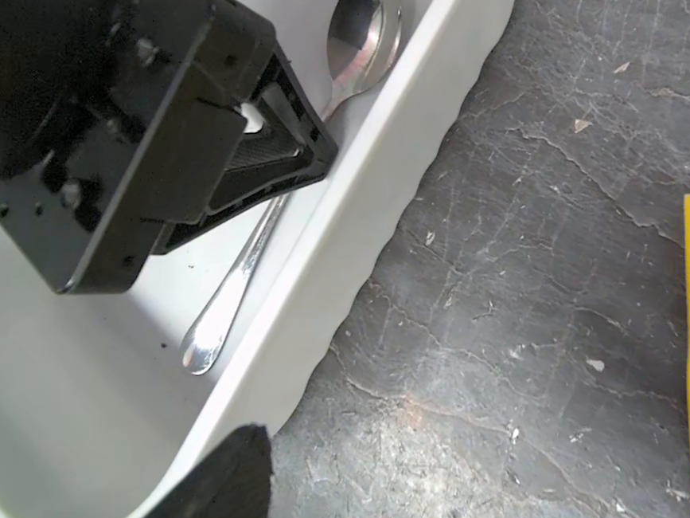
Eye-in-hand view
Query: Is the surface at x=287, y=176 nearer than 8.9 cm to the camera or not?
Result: no
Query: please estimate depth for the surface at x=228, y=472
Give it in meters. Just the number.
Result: 0.095
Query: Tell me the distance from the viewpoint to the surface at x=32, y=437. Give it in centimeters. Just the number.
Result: 21.5
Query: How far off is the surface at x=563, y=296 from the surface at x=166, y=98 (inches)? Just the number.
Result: 5.1
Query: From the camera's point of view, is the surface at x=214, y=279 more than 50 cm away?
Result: no
